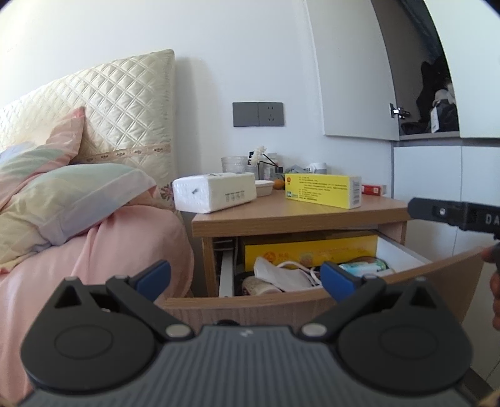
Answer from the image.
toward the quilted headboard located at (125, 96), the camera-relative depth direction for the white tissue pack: farther
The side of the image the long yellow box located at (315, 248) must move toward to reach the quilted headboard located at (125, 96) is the left.
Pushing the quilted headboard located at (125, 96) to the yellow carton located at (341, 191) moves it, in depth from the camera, closer
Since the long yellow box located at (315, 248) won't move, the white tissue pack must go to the right in the image to meet it.
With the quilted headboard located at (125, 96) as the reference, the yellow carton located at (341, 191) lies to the right in the picture.
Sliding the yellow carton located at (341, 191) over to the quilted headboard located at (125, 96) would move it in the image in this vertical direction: up.
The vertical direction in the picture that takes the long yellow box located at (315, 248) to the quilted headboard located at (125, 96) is up.
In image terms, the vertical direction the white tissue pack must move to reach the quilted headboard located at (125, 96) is up.
